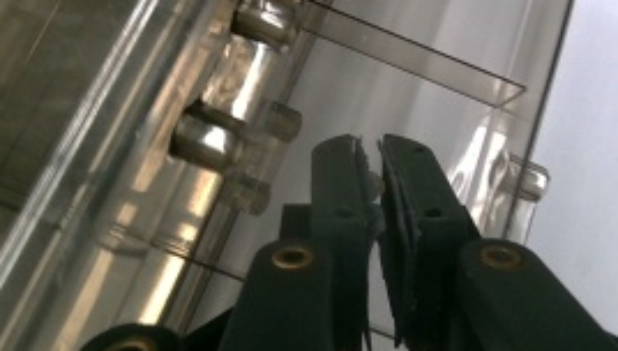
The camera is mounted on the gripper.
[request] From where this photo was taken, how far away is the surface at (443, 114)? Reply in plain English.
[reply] 17.7 centimeters or so.
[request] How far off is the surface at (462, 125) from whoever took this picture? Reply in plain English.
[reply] Maybe 17.7 centimeters.
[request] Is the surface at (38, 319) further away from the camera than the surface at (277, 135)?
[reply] no
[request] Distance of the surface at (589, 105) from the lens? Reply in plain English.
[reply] I'd say 18.2 centimeters.
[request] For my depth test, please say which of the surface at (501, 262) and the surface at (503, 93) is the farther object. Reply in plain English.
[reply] My answer is the surface at (503, 93).
